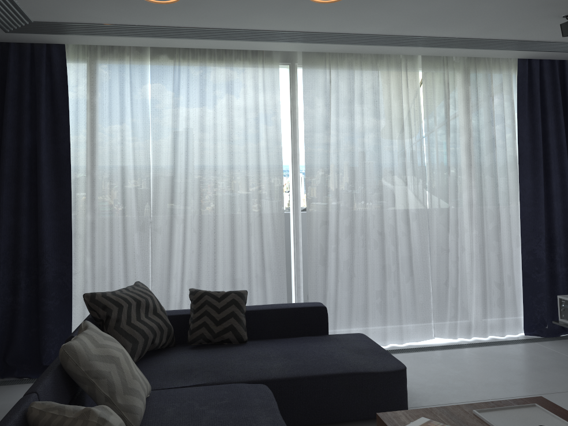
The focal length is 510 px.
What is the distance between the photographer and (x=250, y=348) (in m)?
3.35

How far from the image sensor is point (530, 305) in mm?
4753

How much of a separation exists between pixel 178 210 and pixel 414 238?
2077 millimetres

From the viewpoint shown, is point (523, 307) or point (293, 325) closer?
point (293, 325)

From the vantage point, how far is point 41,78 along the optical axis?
3925 mm

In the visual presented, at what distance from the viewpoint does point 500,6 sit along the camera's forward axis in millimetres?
3344

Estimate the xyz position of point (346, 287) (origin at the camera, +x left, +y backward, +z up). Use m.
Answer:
(-0.54, -4.45, -0.63)

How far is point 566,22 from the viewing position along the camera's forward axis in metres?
3.53

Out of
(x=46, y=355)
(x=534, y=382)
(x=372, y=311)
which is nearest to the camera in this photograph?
(x=534, y=382)

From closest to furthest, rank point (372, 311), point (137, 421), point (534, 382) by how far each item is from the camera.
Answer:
point (137, 421)
point (534, 382)
point (372, 311)

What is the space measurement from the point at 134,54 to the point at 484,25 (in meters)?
2.79

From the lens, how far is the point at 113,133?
13.5 ft

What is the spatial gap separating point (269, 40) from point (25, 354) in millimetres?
3065

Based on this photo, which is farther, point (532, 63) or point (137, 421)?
point (532, 63)

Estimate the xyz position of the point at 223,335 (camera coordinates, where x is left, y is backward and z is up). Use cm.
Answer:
(40, -345, -80)

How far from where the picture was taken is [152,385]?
2.81m

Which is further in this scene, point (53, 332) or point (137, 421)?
point (53, 332)

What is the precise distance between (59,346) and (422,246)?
309 centimetres

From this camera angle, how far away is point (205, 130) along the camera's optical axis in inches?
167

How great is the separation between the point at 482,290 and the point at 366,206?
1.32 metres

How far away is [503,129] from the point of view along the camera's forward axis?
468 centimetres

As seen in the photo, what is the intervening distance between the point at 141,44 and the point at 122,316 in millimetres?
2152

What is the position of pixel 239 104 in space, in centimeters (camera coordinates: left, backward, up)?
(38, -435, 94)
